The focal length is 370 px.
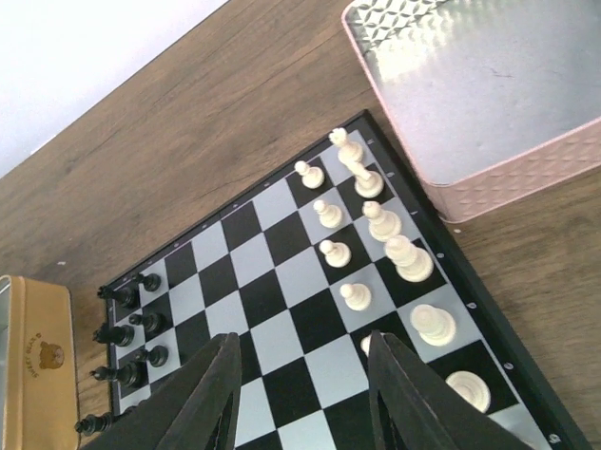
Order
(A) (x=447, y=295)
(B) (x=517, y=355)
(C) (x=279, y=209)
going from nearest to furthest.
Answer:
(B) (x=517, y=355) < (A) (x=447, y=295) < (C) (x=279, y=209)

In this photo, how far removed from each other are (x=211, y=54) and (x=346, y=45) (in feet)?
0.59

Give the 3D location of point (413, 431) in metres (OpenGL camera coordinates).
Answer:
(0.020, -0.037, -0.067)

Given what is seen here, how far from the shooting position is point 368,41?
29.9 centimetres

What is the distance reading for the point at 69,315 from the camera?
375mm

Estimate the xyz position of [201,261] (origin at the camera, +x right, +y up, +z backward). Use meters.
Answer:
(-0.079, -0.029, -0.295)

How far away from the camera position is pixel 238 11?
433 millimetres

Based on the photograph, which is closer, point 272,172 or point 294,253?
point 294,253

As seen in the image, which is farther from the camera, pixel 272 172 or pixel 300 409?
pixel 272 172

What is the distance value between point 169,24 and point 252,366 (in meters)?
0.46

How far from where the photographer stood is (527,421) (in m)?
0.17

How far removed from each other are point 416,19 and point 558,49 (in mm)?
106

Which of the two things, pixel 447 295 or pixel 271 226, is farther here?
pixel 271 226

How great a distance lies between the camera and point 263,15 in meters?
0.40

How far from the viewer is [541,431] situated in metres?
0.16

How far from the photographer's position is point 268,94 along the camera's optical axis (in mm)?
353

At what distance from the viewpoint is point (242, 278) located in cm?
26.9

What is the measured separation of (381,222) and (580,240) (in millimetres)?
103

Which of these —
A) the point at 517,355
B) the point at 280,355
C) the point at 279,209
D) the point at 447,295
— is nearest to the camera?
the point at 517,355

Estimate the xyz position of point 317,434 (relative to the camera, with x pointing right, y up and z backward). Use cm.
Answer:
(0.9, -11.7, -20.6)

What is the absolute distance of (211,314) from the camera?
0.27m

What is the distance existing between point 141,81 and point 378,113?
0.35 m

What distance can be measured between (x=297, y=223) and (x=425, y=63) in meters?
0.15
